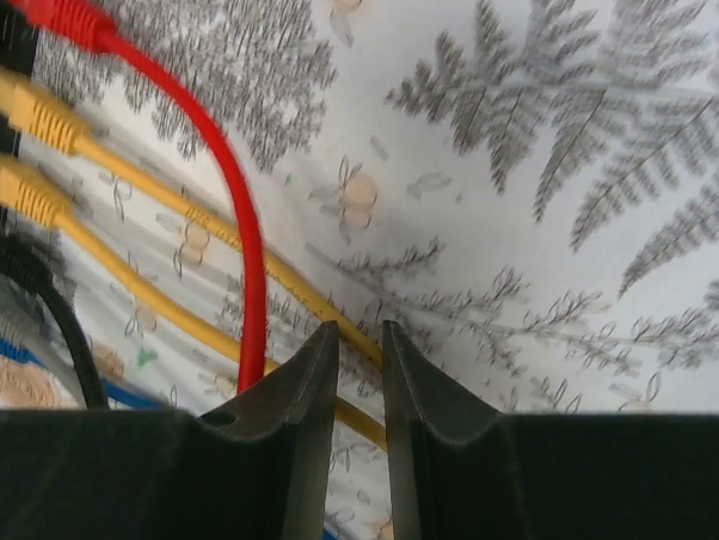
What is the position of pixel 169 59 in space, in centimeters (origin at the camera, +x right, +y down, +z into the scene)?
(-5.8, -6.4, 14.2)

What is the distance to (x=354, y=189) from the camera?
0.456 feet

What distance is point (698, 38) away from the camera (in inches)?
4.08

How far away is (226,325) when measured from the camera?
0.559 ft

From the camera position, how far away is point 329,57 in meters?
0.13

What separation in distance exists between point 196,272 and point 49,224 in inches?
2.20

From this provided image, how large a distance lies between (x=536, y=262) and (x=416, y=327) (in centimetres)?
4.2

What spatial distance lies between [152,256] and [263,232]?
0.05 m

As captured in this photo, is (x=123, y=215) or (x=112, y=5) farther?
(x=123, y=215)

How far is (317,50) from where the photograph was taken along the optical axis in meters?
0.13

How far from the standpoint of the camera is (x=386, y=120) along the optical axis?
0.13 meters

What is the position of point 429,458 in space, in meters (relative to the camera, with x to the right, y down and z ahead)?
(0.009, 0.025, 0.061)

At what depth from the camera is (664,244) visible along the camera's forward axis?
120 millimetres

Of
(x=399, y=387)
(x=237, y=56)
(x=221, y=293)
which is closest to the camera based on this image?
(x=399, y=387)

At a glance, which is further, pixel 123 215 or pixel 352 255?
pixel 123 215

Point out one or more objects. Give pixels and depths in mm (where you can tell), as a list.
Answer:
- red plug (53,11): 137 mm
- yellow cable (169,194)

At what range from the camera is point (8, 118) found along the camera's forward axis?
0.15 metres

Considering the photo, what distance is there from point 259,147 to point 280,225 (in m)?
0.03
